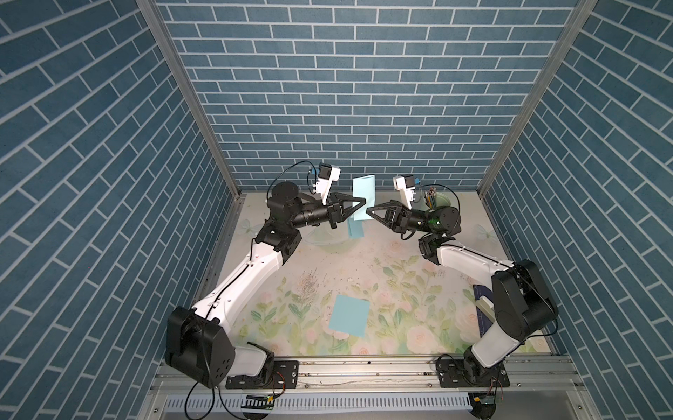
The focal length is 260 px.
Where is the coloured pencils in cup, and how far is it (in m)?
(429, 195), 0.981 m
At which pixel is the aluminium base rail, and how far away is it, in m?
(563, 374), 0.770 m
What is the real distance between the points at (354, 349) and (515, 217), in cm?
80.1
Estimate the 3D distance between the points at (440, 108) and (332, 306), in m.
0.81
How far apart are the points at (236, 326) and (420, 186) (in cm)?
72.9
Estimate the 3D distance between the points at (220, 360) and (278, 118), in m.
0.82
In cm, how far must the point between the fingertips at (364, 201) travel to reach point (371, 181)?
5.2
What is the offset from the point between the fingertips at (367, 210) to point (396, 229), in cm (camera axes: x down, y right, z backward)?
5.0, 7.2, 2.0
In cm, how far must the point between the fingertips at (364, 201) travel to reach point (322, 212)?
11.4
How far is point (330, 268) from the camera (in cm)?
97.6
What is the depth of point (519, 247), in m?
1.01
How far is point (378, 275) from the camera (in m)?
0.96
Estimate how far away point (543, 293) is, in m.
0.49
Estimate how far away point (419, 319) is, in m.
0.86
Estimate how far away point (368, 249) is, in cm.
103.1
